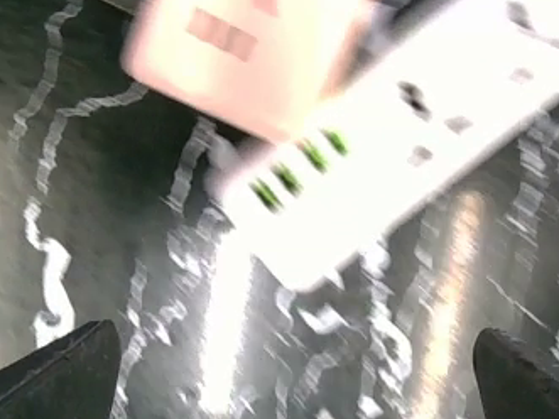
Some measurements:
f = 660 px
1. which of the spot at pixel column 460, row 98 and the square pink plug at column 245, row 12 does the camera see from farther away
spot at pixel column 460, row 98
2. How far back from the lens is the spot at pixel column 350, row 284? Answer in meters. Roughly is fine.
0.28
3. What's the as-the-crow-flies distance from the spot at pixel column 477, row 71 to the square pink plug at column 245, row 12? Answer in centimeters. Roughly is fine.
9
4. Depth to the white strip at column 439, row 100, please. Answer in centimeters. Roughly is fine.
24
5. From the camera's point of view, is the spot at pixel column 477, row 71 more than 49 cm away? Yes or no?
no
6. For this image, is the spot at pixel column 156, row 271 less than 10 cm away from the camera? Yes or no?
no
